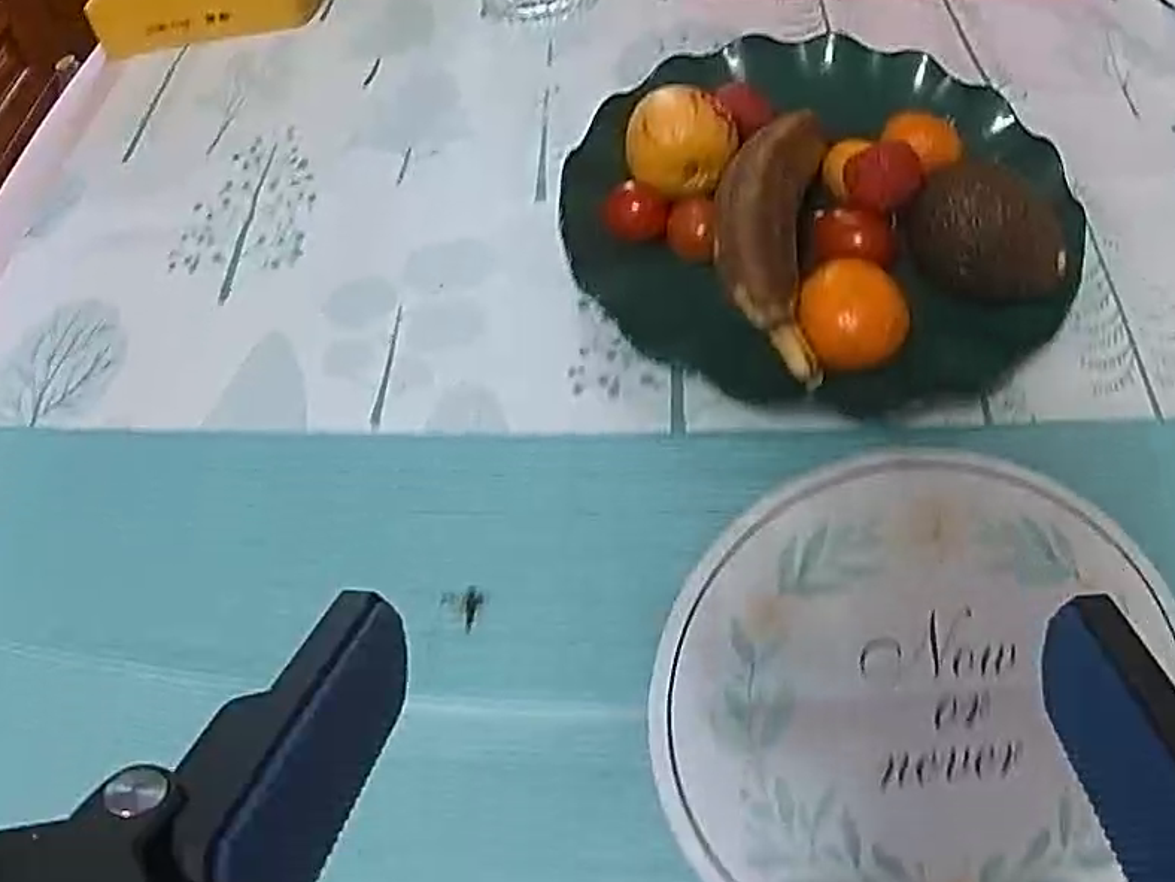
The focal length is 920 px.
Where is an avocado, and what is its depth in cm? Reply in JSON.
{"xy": [983, 230], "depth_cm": 35.7}
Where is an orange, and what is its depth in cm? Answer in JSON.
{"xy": [852, 314], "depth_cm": 35.6}
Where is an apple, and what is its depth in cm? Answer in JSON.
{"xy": [680, 142], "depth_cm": 39.7}
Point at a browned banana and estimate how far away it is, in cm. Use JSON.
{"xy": [768, 226], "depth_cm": 36.5}
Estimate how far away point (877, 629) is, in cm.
31.6
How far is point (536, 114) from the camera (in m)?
0.483
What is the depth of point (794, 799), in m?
0.281
